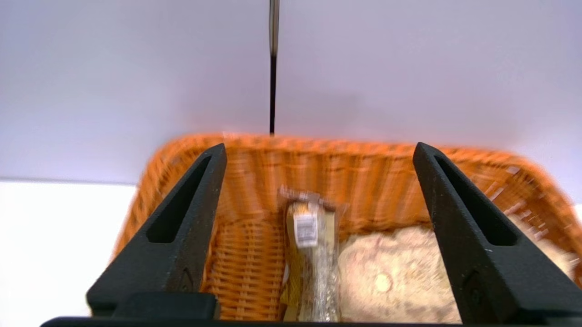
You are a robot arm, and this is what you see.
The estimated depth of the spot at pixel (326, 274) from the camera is twenty centimetres.
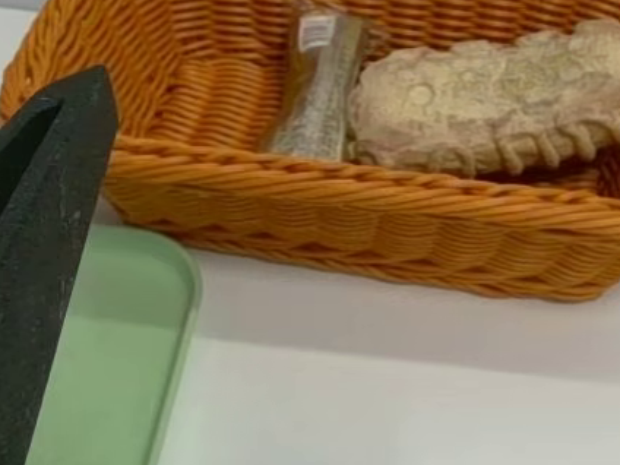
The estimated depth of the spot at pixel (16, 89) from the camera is thirty-seven centimetres.
